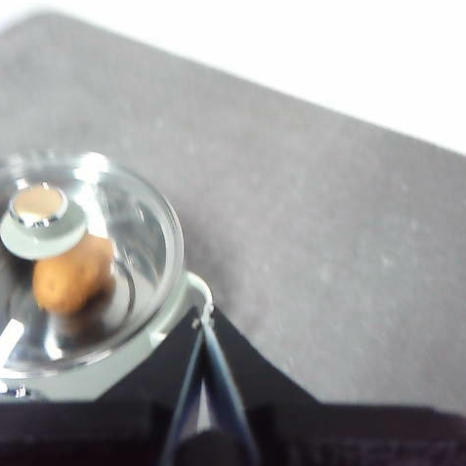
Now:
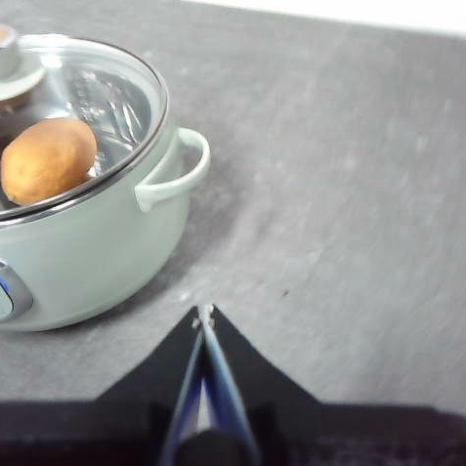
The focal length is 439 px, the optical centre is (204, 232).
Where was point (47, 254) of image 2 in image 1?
[77, 388]
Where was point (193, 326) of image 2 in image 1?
on the gripper
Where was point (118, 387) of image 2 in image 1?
on the gripper
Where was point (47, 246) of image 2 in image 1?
[78, 384]
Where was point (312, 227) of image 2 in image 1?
[287, 338]
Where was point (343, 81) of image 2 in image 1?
[330, 184]
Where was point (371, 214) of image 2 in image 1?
[337, 331]
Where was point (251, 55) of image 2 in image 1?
[252, 140]
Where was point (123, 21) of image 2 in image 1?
[137, 79]
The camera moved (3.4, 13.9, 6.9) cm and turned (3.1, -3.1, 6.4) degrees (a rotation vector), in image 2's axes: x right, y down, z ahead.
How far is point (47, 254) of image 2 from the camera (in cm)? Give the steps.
Same point in image 1: (77, 388)
Lens distortion: small
Corrected for the turn = (77, 388) rotated by (-3.1, 3.1, -6.4) degrees = (119, 425)
Disparity in y = 425 − 254 = 171 px
Pixels from centre = 425 − 232 = 193 px
Depth = (focal length × move down − pixels from centre × move ahead) / disparity = (439 × 13.9 − 193 × 6.9) / 171 = (6102.1 − 1331.7) / 171 = 4770.4 / 171 = 27.9 cm
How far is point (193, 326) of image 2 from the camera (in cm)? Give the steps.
Same point in image 1: it moves with the camera, so can't triangulate
Estimated depth ≈ 11.2 cm
